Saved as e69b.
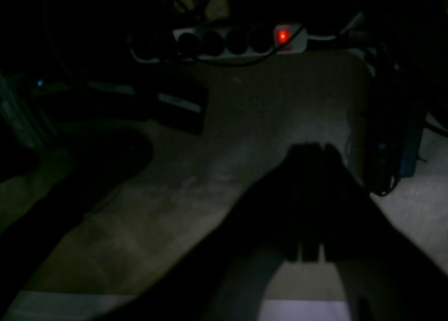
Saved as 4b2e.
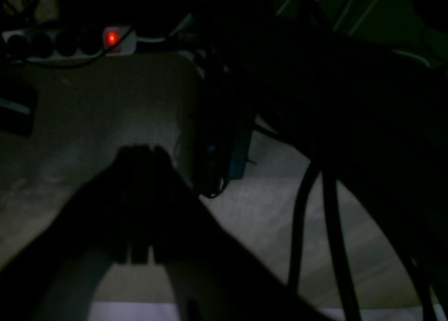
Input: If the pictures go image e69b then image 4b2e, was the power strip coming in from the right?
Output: yes
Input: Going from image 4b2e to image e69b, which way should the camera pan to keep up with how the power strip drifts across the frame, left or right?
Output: right
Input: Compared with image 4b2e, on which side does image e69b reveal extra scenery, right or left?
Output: left
